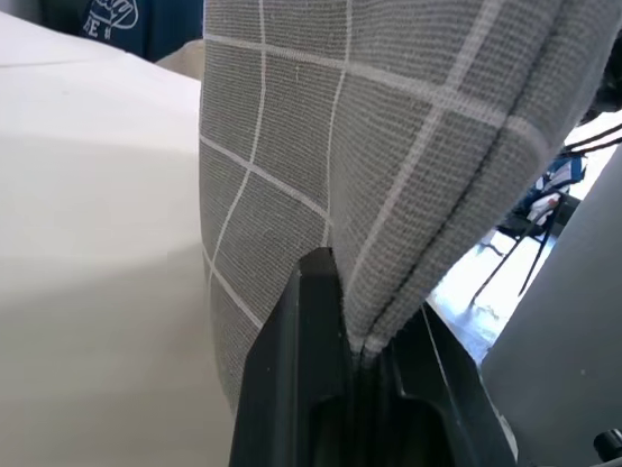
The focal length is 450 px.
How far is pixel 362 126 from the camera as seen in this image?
0.249ft

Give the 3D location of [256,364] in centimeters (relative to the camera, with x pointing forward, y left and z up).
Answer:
(6.0, 0.7, -1.8)

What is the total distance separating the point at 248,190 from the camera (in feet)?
0.454

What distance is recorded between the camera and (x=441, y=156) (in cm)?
6.1

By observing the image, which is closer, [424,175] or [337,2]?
[424,175]

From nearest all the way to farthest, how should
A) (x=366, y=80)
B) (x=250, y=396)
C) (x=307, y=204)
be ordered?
(x=250, y=396) < (x=366, y=80) < (x=307, y=204)

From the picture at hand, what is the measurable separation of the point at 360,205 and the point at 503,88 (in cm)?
2.6

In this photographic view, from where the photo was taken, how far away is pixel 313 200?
0.361 ft

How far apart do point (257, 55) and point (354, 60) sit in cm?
5.5

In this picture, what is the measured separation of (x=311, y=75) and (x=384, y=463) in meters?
0.090

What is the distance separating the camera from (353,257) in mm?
69

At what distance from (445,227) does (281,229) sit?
0.066m

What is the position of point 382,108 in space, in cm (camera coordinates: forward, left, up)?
(7.1, -1.1, 2.0)

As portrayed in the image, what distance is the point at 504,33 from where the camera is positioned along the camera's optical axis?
0.058m

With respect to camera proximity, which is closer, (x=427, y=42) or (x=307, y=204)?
(x=427, y=42)

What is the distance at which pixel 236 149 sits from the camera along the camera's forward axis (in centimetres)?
14.7

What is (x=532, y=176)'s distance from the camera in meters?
0.061
